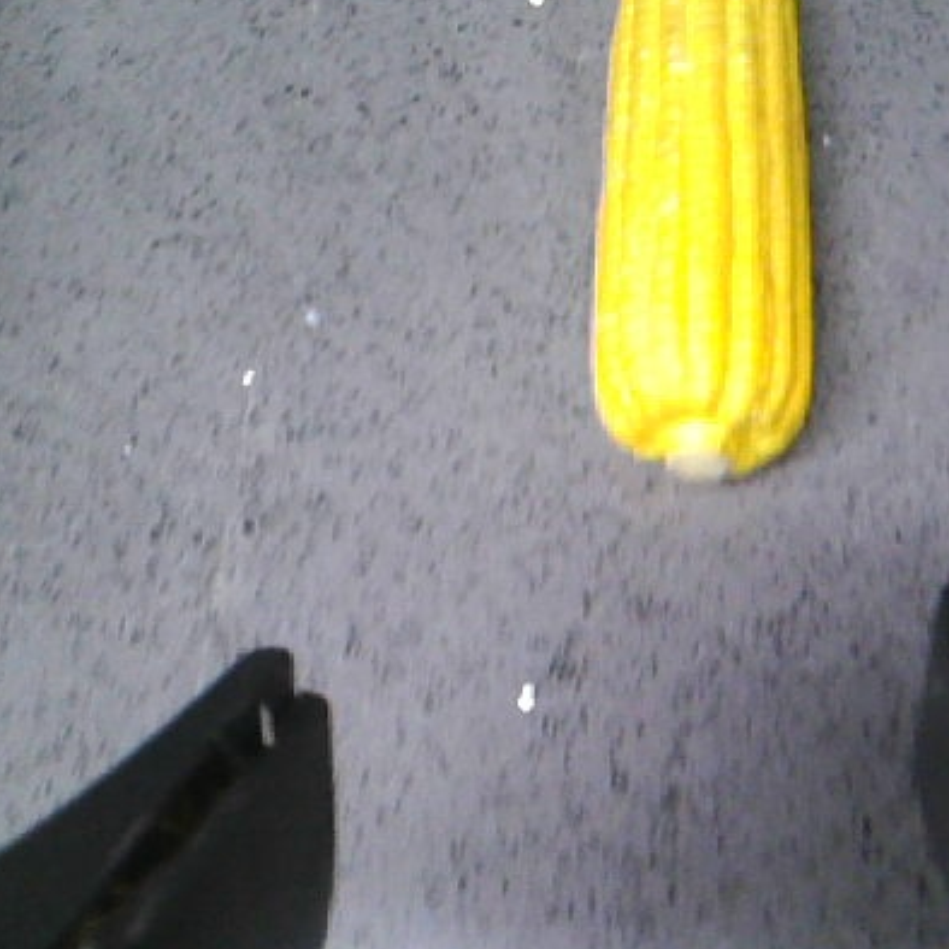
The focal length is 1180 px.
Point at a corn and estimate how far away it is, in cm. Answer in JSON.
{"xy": [702, 321], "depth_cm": 24.7}
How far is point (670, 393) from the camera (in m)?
0.24
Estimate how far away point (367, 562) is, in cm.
28.2
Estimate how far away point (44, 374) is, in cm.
30.5
